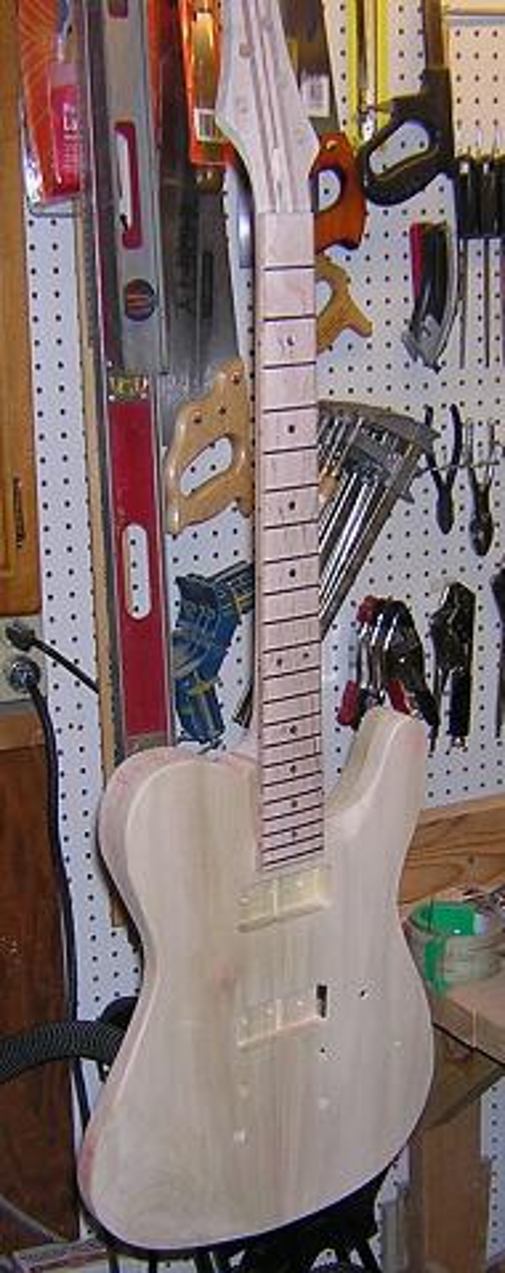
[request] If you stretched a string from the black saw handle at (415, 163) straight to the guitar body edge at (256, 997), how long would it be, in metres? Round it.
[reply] about 0.74 metres
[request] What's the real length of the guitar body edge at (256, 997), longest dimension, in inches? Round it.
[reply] about 16 inches
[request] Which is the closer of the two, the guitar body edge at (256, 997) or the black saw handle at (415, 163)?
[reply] the guitar body edge
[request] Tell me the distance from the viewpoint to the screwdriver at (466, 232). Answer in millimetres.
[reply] about 2047 millimetres
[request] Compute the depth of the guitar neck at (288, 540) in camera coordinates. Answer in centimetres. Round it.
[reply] about 169 centimetres
